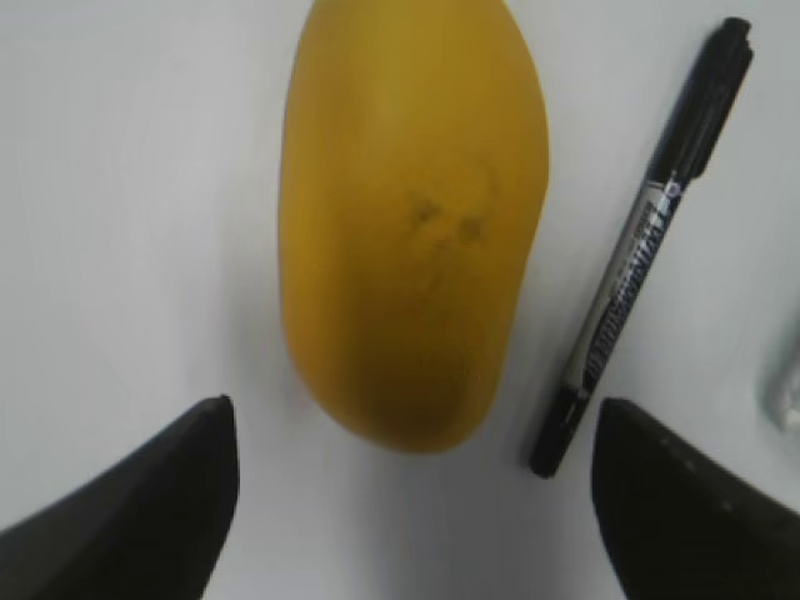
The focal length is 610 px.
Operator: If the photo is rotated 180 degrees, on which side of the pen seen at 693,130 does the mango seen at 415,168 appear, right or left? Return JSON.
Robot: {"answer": "right"}
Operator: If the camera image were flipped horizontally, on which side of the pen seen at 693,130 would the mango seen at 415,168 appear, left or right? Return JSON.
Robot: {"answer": "right"}
